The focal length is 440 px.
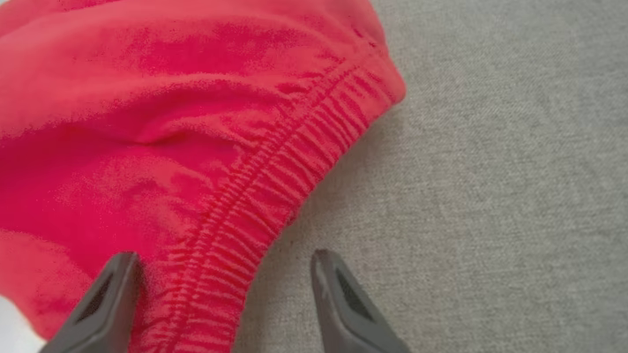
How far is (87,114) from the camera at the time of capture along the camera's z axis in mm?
106

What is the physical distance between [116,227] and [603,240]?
4.89 inches

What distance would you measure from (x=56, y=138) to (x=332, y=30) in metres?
0.082

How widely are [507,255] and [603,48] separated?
8.7 cm

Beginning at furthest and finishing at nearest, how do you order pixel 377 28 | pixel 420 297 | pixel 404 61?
pixel 404 61 → pixel 377 28 → pixel 420 297

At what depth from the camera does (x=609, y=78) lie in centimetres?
15.4

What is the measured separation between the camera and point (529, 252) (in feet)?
0.398

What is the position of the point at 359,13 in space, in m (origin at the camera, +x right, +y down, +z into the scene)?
(0.013, -0.047, 0.136)

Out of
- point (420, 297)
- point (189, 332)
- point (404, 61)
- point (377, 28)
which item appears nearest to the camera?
point (189, 332)

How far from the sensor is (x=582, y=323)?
10.9 cm

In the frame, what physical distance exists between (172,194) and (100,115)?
0.028 metres

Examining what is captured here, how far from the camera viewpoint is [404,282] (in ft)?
0.397

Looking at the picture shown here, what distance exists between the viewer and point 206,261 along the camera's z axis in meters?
0.100

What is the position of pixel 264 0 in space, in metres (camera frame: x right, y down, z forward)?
(-0.015, -0.050, 0.127)

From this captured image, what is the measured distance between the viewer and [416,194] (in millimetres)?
138

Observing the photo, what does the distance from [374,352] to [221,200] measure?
0.161 ft

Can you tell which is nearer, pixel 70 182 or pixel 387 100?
pixel 70 182

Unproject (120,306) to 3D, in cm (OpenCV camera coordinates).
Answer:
(-4.0, 2.7, 8.3)

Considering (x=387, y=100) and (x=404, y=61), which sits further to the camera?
(x=404, y=61)

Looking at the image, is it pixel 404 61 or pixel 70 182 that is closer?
pixel 70 182

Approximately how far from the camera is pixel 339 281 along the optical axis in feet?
0.328

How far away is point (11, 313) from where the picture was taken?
0.100 metres

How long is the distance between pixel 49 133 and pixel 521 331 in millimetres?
129
